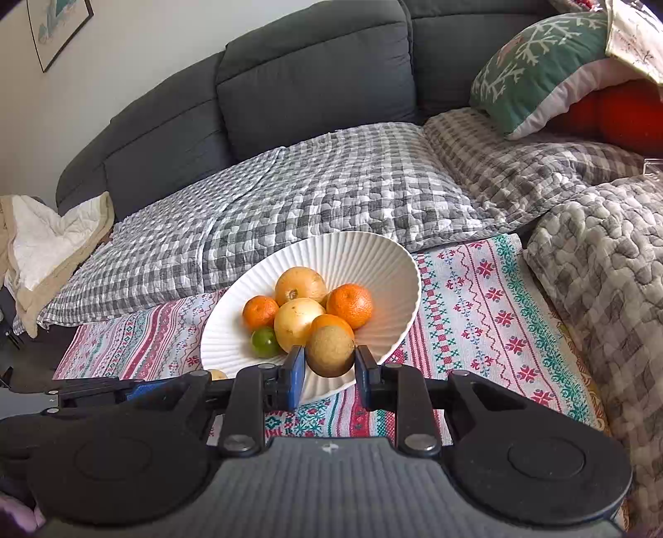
- greater camera distance (the surface at 458,323, the surface at 228,248): surface at 228,248
- depth reading for the surface at 140,96 (mm): 946
- distant one of the surface at 141,326, the surface at 90,208: surface at 90,208
